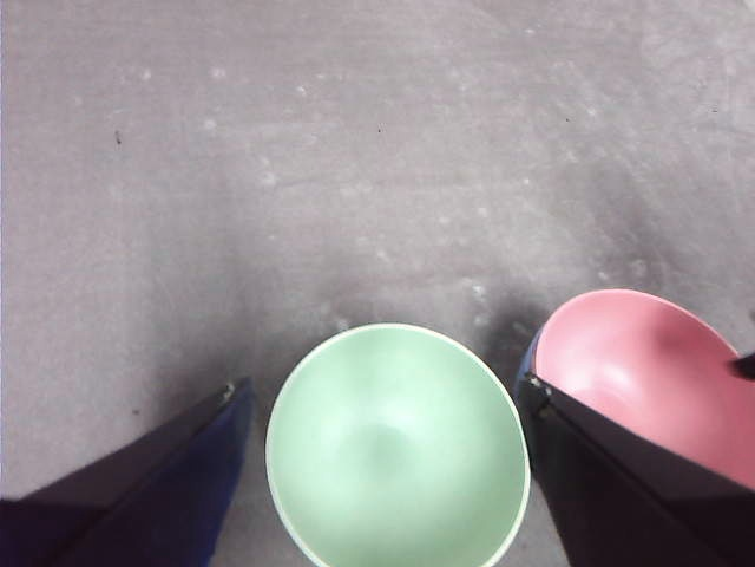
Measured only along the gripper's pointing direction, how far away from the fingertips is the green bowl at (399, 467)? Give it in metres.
0.179m
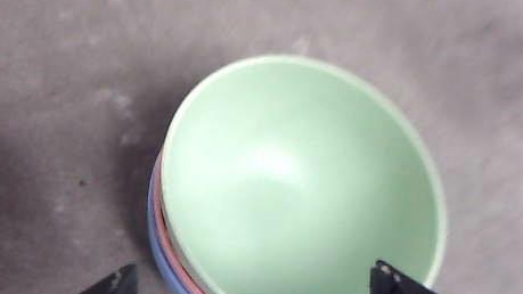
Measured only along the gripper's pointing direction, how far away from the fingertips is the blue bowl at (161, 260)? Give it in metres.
0.116m
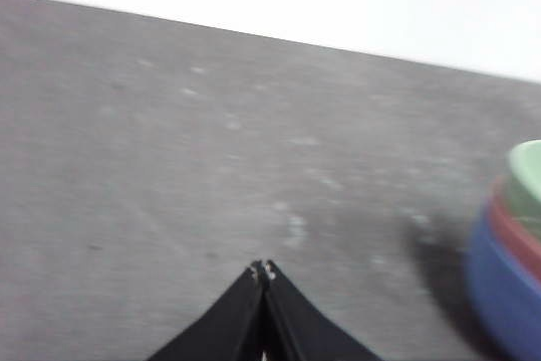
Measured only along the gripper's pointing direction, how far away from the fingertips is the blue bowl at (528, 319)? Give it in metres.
0.093m
